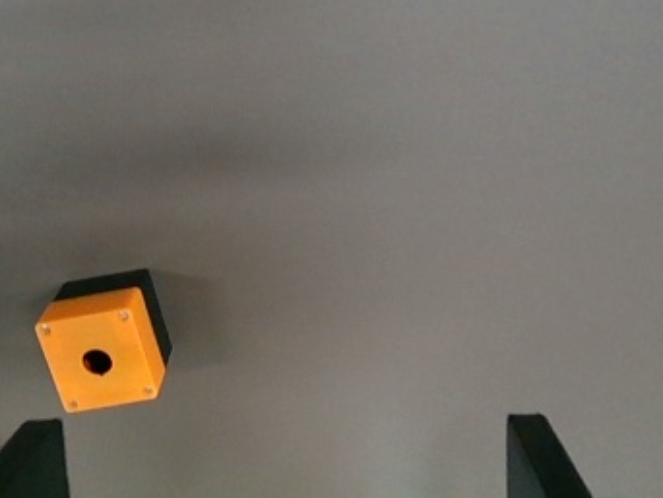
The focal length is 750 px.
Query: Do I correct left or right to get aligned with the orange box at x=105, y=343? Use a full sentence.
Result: From the hand's current position, the orange box is to the left.
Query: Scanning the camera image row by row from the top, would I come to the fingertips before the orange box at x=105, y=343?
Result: No.
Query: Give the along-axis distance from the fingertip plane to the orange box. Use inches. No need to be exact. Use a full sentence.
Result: Moving straight along its axis, the tool tip reaches the level of the orange box after 14 inches.
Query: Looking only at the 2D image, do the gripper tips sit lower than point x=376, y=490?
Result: No.
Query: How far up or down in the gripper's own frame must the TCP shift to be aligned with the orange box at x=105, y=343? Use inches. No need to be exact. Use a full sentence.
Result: The up/down move of the end effector in its own frame that lines it up with the orange box at x=105, y=343 is 5 inches down.
